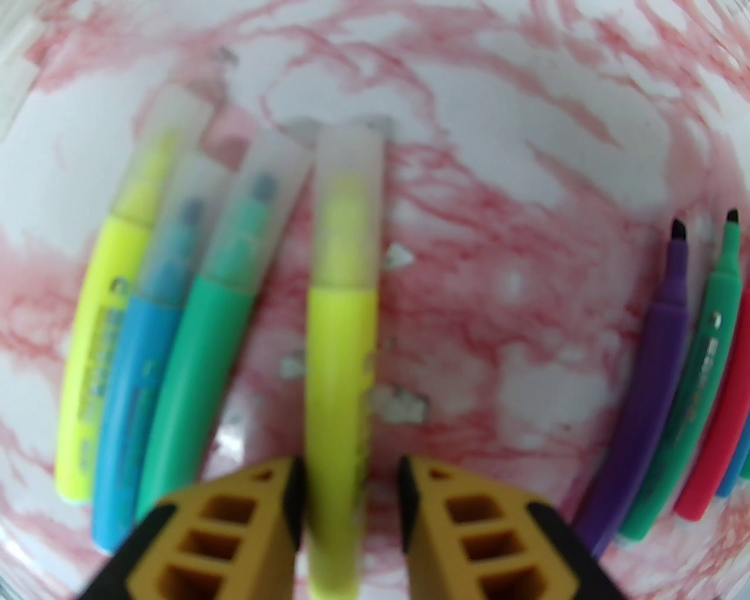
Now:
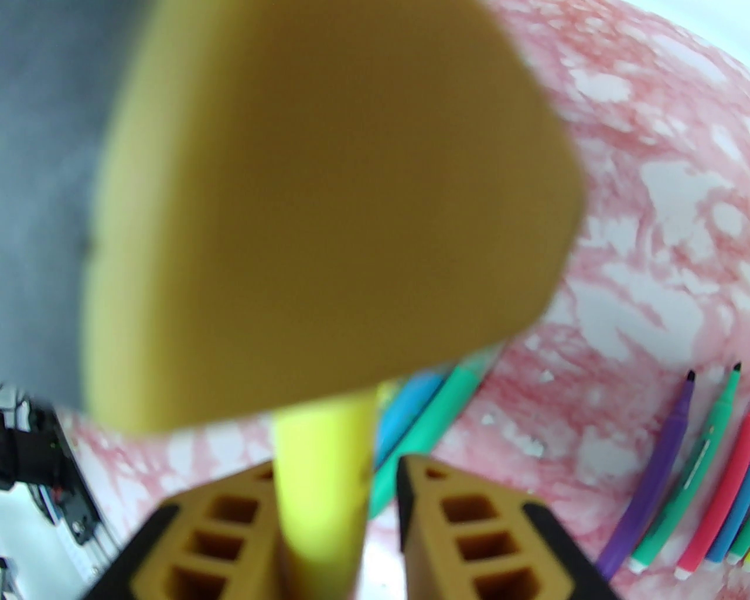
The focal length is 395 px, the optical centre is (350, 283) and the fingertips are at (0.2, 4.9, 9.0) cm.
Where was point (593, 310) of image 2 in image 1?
[472, 112]
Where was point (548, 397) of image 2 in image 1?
[410, 300]
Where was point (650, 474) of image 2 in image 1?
[635, 407]
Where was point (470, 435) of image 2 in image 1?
[267, 403]
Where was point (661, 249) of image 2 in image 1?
[578, 20]
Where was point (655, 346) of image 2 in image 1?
[608, 176]
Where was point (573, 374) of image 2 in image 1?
[457, 244]
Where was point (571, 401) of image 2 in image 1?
[462, 300]
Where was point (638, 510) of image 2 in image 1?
[623, 468]
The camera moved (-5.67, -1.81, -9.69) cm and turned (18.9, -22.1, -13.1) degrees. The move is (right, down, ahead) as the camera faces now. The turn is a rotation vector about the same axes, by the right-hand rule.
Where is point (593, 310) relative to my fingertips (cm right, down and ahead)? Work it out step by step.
In image 1: (472, 112)
Lens distortion: too large to triangulate
Estimated depth: about 17.5 cm
Right of the camera: about 12.7 cm
Down from the camera: about 1.4 cm
Offset = (right, down, depth) - fingertips = (12.7, 1.4, 17.5) - (0.2, 4.9, 9.0) = (12.5, -3.5, 8.5) cm
Is that point where the fingertips would close? no
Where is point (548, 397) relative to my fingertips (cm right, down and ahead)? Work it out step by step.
In image 1: (410, 300)
Lens distortion: too large to triangulate
Estimated depth: about 17.1 cm
Right of the camera: about 9.9 cm
Down from the camera: about 5.7 cm
Offset = (right, down, depth) - fingertips = (9.9, 5.7, 17.1) - (0.2, 4.9, 9.0) = (9.7, 0.8, 8.1) cm
Is that point where the fingertips would close? no
